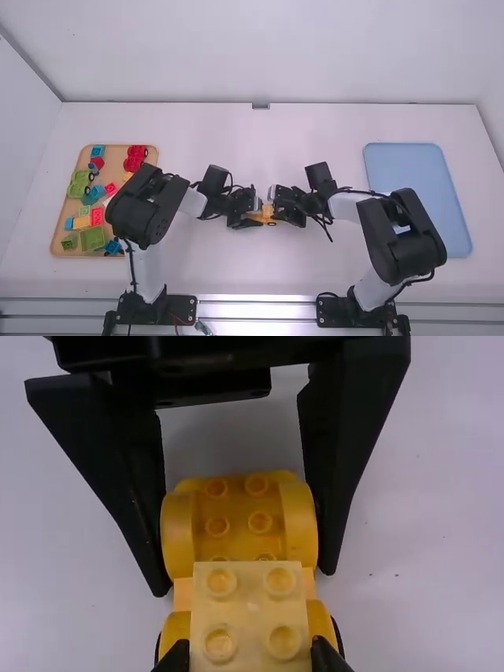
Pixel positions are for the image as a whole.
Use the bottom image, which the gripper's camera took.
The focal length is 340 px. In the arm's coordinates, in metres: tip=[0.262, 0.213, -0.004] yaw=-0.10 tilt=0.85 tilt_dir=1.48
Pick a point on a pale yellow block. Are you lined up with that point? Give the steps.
Pale yellow block: at (252, 612)
Going straight down, the gripper lands at: (250, 658)
Gap right in the image ≈ 0.001 m
Gap up in the image ≈ 0.011 m
Image right, in the arm's axes = (cos(yaw), sin(yaw)) = (cos(-0.10), sin(-0.10)) = (0.995, -0.100)
Image up, in the arm's axes = (-sin(yaw), cos(yaw)) = (0.100, 0.995)
Move = gap right * image right + gap up * image up = 0.001 * (0.995, -0.100) + 0.011 * (0.100, 0.995) = (0.002, 0.011) m
Target = tip + move = (0.262, 0.213) + (0.002, 0.011) = (0.264, 0.224) m
Length of the move = sqrt(0.002^2 + 0.011^2) = 0.011 m
Lined up (within 0.02 m)? 0.011 < 0.02, so yes
